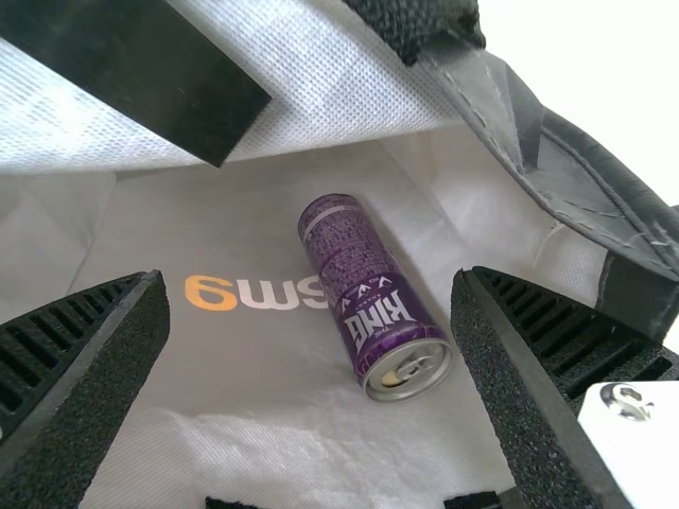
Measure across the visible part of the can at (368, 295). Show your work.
True span ≈ 5.6 cm
Endpoints: (331, 311), (406, 280)
Span in pixels = √((406 − 331)² + (311 − 280)²) = 81 px
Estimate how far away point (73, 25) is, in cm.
8.0
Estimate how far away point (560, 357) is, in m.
0.077
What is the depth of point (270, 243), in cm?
37.0
